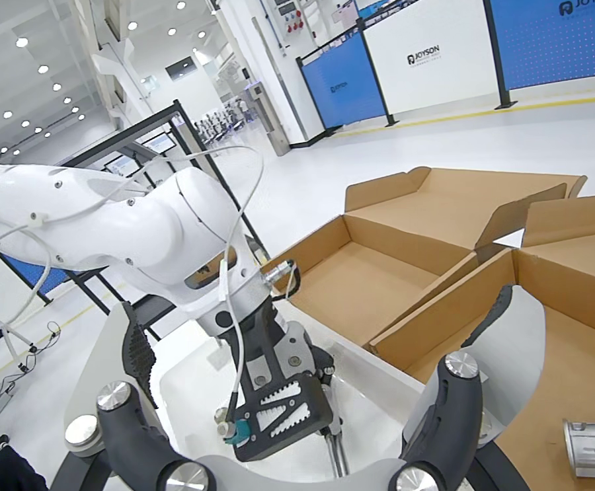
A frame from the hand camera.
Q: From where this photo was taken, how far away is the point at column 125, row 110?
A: Roughly 17 feet.
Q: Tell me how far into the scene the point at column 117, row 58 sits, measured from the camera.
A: Roughly 16 feet.
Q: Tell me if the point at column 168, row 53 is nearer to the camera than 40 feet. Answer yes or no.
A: Yes.
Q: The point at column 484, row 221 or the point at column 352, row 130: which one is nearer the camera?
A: The point at column 484, row 221.
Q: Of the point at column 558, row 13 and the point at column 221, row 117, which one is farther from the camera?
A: The point at column 221, row 117.
